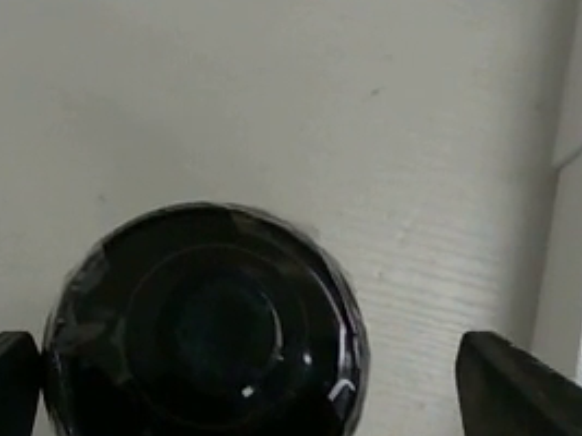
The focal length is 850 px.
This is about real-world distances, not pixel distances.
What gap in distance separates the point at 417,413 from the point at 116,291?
0.454ft

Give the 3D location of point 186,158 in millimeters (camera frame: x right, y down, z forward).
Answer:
(-33, -19, 268)

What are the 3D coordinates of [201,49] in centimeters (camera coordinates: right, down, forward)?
(-2.9, -5.5, 27.8)

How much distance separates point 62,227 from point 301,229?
0.074m

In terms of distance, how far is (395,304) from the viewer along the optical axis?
263 millimetres

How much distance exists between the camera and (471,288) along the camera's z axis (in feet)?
0.874

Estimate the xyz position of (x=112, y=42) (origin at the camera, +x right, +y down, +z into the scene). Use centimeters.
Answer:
(-5.8, -5.6, 27.6)

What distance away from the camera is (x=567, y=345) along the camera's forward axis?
9.16 inches

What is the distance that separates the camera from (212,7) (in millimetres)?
282

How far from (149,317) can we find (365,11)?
0.583 feet

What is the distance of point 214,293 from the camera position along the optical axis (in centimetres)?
13.9

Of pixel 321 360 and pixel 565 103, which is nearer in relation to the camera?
pixel 321 360

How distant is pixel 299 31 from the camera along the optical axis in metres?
0.283

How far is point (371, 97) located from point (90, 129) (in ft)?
0.298

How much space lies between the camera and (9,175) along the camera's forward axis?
10.27 inches

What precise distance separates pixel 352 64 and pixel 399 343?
0.092 m

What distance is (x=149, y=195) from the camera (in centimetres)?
26.4

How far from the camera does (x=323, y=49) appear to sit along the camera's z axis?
0.282 metres

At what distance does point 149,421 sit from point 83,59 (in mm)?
166
